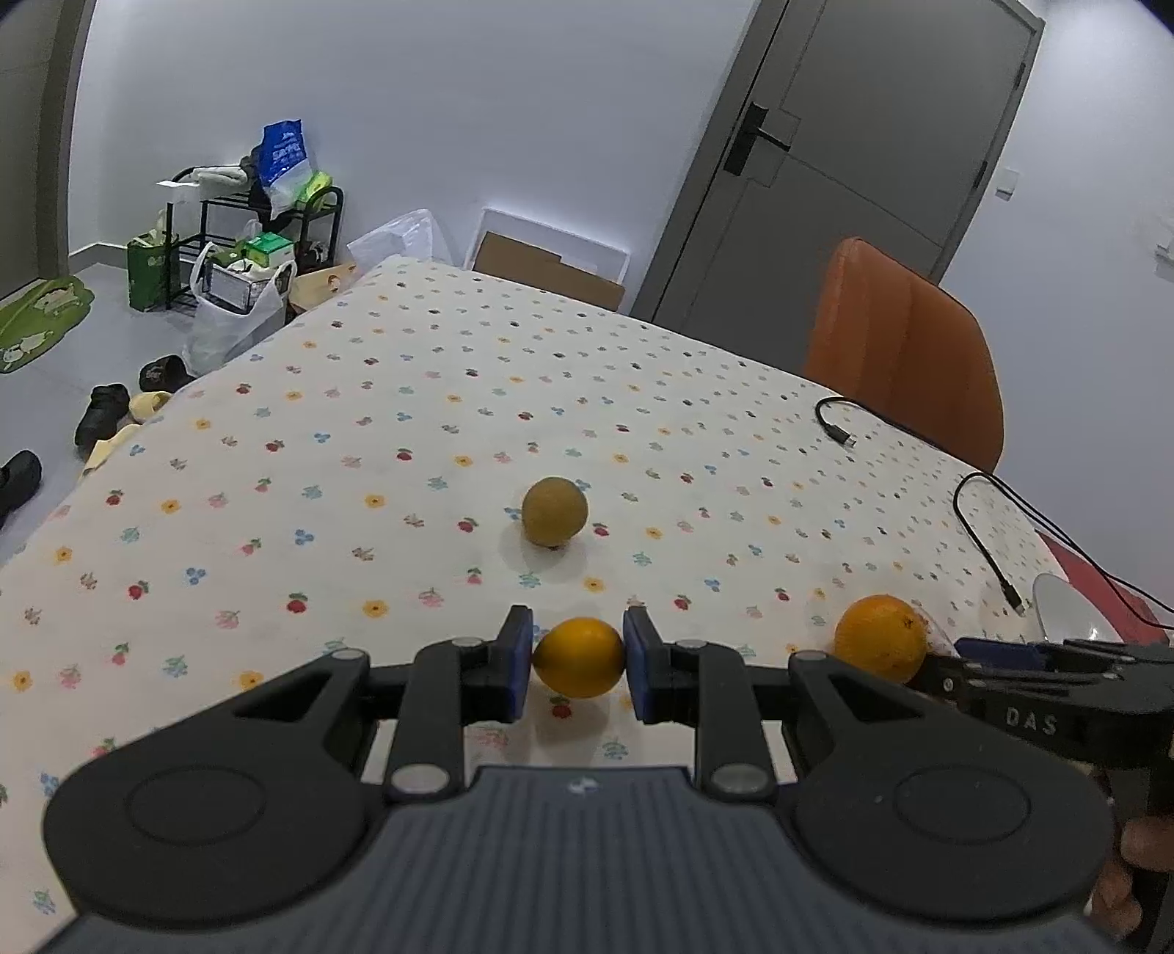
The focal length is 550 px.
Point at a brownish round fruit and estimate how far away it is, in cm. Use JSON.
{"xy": [555, 512], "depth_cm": 20.1}
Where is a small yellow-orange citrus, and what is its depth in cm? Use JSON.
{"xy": [580, 659], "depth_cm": 13.0}
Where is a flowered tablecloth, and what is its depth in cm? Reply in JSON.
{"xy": [331, 456], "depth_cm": 20.8}
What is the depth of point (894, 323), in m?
0.585
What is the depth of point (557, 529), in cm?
20.3
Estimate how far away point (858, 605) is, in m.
0.205
